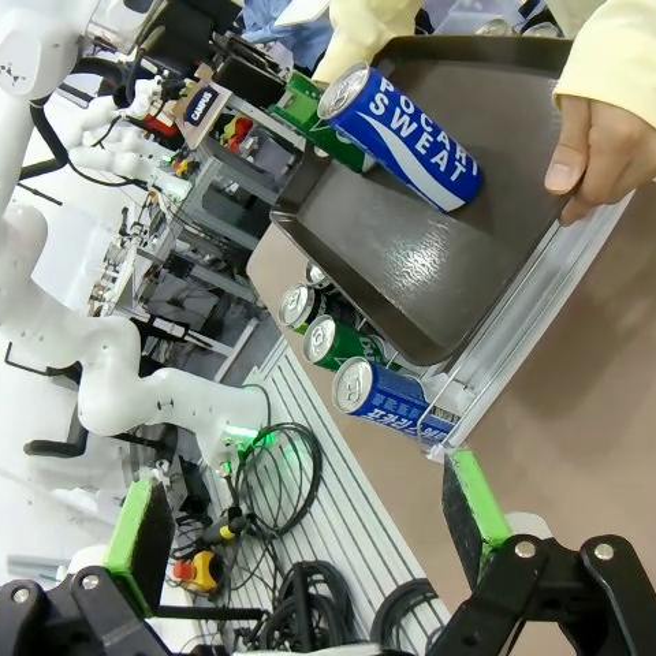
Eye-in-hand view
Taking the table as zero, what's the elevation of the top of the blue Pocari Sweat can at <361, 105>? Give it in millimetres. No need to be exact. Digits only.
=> 285
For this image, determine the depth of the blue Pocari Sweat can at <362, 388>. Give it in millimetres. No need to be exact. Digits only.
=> 426
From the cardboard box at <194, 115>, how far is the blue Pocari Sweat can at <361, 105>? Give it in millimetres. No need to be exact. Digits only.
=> 2312
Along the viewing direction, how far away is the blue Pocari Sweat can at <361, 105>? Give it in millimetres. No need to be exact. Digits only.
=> 322
